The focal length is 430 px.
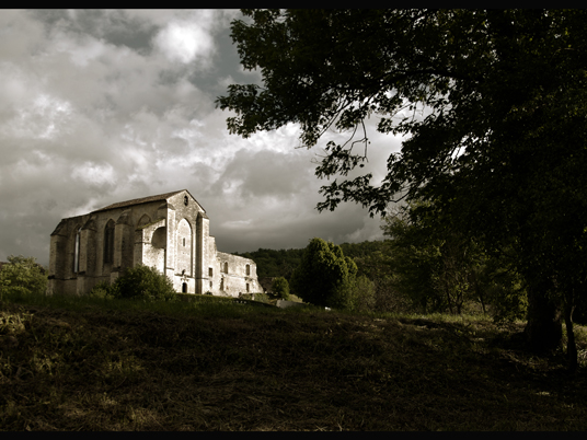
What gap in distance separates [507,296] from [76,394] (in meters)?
8.72

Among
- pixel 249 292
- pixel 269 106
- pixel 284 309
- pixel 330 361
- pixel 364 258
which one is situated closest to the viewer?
pixel 330 361

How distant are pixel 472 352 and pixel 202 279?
35666 mm

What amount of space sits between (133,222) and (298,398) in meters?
39.7

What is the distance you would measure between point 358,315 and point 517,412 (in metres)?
4.91

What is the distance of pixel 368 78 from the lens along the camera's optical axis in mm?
8392

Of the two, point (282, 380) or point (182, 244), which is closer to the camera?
point (282, 380)

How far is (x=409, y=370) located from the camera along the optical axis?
6492 millimetres

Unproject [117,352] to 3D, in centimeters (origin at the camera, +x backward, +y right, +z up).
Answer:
(-567, -232, -176)

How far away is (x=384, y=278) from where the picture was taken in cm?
2872

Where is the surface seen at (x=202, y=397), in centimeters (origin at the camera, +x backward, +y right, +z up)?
(-467, -100, -195)

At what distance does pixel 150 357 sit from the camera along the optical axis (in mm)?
5863

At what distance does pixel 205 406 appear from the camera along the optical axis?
4429 mm

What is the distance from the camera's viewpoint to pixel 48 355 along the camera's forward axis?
17.2 feet

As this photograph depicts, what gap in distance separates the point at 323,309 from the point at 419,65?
6.39 meters

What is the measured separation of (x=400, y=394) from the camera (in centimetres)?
553

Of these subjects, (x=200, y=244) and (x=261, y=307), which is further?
(x=200, y=244)

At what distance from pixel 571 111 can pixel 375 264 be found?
80.7 feet

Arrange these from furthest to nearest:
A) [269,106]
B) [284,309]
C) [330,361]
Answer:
[284,309] → [269,106] → [330,361]

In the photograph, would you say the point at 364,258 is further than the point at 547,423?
Yes

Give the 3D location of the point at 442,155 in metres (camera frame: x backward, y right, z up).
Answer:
(-8.73, 3.08, 1.32)

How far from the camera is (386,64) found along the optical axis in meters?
8.24

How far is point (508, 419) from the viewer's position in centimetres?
488
